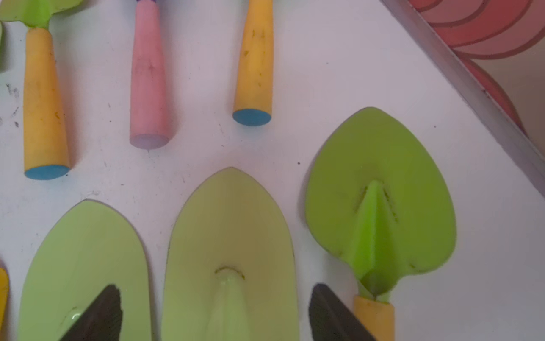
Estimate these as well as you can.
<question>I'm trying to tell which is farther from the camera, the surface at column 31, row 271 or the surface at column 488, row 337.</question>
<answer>the surface at column 488, row 337</answer>
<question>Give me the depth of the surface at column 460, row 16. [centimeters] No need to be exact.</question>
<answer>24 cm</answer>
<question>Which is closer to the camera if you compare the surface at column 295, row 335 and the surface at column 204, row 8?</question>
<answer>the surface at column 295, row 335</answer>
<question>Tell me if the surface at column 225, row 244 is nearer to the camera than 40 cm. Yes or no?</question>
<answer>yes</answer>
